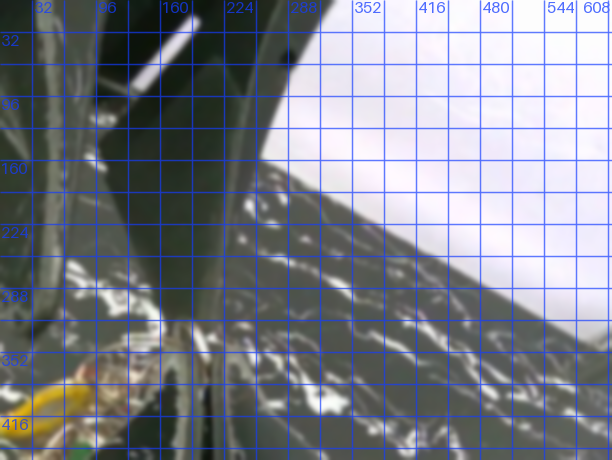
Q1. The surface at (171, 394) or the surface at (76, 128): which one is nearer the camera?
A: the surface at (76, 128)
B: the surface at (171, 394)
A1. B: the surface at (171, 394)

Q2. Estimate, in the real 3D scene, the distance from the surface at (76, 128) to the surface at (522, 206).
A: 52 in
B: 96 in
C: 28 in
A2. C: 28 in

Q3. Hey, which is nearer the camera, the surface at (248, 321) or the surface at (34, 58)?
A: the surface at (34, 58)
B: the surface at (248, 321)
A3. A: the surface at (34, 58)

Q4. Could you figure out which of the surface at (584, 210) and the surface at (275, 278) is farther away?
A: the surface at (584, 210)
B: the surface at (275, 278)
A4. A: the surface at (584, 210)

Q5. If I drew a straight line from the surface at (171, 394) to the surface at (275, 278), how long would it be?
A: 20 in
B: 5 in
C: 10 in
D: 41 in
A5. A: 20 in

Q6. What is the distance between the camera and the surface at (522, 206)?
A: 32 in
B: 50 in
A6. A: 32 in

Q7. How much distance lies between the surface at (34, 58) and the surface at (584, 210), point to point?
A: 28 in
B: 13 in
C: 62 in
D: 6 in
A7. A: 28 in

